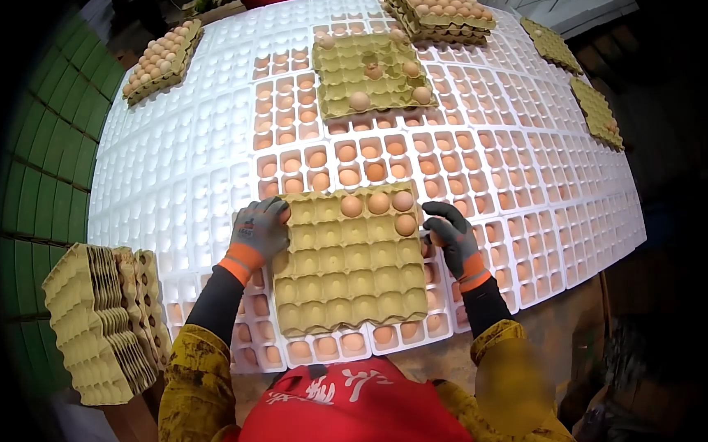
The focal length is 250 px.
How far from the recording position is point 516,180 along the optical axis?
1.930 feet

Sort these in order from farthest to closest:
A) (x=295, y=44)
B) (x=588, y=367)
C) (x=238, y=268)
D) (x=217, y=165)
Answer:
1. (x=588, y=367)
2. (x=295, y=44)
3. (x=217, y=165)
4. (x=238, y=268)

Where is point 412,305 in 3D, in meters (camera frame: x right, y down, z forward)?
(0.117, 0.172, 0.485)

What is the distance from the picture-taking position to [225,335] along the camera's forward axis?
1.097ft

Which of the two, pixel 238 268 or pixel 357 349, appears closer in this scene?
pixel 238 268

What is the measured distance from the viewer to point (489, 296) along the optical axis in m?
0.35

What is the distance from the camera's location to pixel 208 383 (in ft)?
0.80

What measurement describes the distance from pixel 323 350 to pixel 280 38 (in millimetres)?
918

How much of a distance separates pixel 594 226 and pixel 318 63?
3.275 feet

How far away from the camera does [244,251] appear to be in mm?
390

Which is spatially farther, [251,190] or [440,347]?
[440,347]

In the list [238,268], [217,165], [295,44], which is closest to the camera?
[238,268]

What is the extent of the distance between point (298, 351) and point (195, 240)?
35.1cm

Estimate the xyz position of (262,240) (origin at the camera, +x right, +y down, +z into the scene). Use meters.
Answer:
(-0.154, 0.030, 0.407)

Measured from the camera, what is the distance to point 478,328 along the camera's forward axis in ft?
1.16

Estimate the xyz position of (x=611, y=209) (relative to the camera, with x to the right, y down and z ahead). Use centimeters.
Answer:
(96.4, -7.0, 57.9)

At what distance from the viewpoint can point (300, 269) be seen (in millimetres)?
480

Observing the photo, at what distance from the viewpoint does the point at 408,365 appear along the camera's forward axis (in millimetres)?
1325

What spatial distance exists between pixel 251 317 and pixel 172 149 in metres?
0.51

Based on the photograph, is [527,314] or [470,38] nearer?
[470,38]

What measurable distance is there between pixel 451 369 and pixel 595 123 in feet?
4.99

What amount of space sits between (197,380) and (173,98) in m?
0.83

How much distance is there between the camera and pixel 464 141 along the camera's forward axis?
598mm
